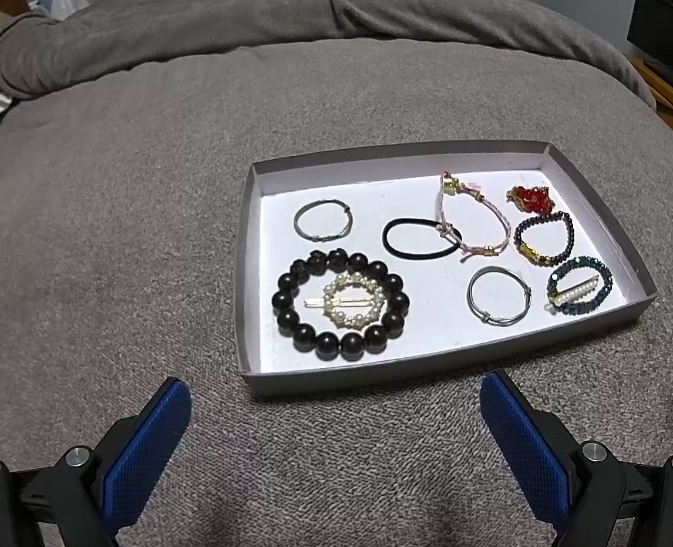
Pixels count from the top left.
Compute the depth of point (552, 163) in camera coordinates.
304 mm
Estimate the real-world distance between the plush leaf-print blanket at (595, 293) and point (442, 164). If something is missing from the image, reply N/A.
N/A
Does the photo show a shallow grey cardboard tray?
Yes
